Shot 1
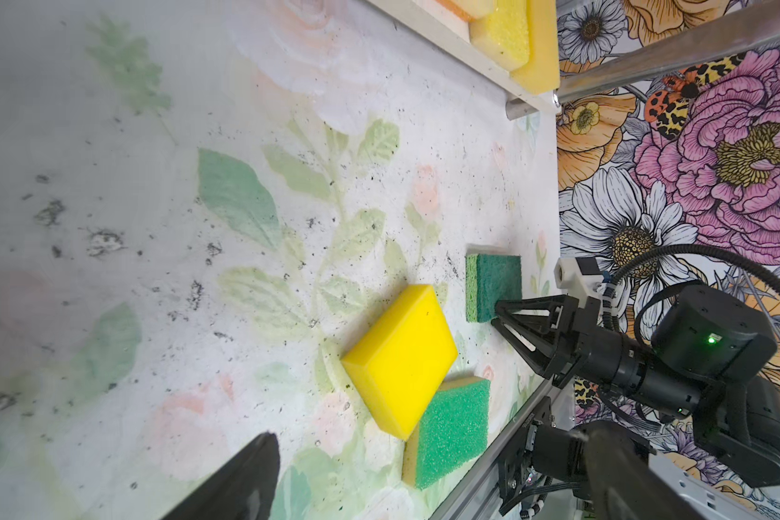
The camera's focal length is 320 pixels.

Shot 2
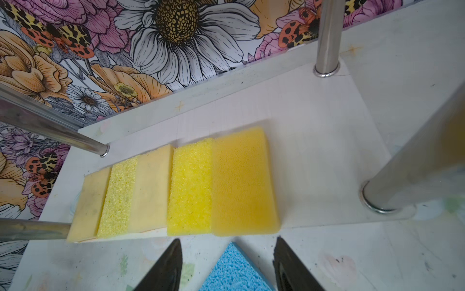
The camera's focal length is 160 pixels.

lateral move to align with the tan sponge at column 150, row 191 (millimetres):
left: 117
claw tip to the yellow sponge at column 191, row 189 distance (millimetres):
131
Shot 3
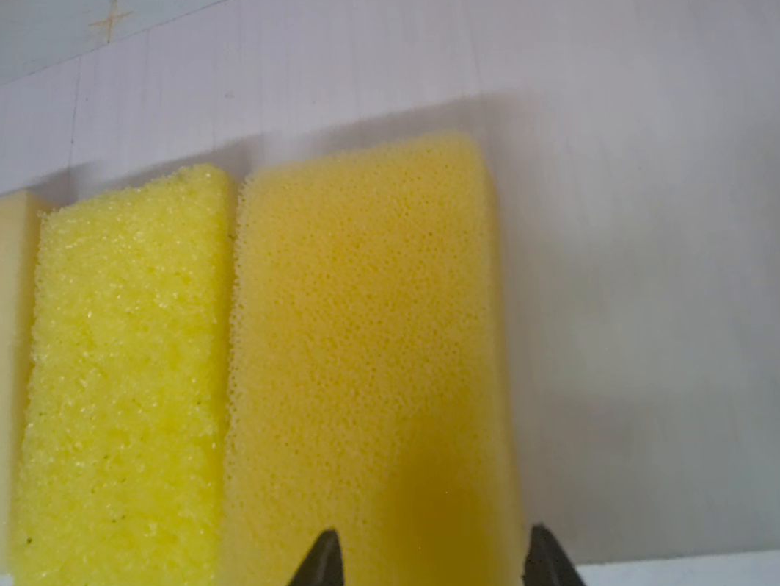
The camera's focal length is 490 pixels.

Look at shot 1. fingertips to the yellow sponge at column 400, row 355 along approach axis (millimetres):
111
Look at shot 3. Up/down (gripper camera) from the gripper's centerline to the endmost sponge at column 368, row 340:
up
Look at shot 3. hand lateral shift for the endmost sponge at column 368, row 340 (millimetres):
left: 17
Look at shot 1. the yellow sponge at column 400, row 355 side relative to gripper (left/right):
left
